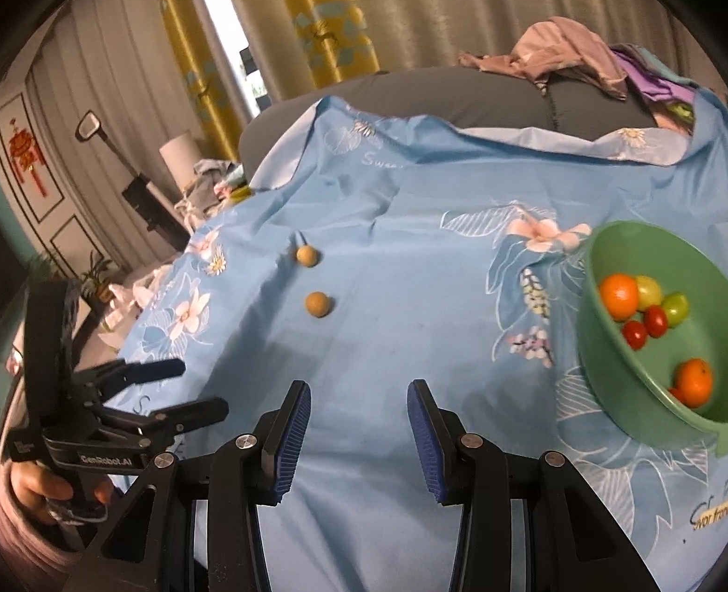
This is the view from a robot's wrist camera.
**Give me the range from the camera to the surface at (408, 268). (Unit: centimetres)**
That's 31.5 cm.

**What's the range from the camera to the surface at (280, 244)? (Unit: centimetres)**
About 37.0 cm.

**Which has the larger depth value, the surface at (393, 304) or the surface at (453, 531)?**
I think the surface at (393, 304).

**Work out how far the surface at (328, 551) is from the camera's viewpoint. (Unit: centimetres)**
About 12.5 cm from the camera.

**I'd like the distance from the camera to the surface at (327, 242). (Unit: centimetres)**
Approximately 37.3 cm.

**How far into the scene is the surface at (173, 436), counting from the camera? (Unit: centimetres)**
It's roughly 11.5 cm from the lens.

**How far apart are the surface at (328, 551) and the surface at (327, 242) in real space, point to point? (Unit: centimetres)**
~33.9 cm

